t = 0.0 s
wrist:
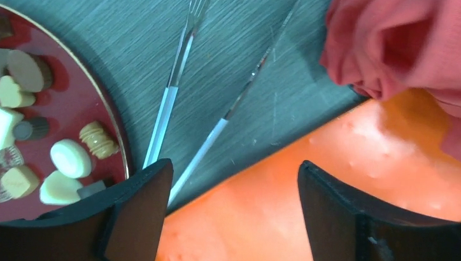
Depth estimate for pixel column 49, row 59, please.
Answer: Looks like 0.24 m.
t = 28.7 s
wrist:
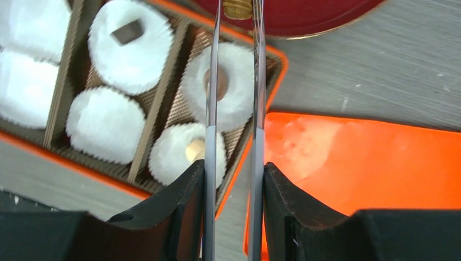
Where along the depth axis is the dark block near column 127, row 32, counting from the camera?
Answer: Close to 0.29 m.
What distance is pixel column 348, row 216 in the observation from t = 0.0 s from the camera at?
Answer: Its depth is about 0.08 m.
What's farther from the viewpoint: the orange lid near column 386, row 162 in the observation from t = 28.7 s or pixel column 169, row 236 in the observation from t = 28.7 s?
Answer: The farther one is the orange lid near column 386, row 162 in the observation from t = 28.7 s.
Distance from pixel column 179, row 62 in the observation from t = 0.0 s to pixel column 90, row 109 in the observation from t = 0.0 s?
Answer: Roughly 0.09 m in a straight line.
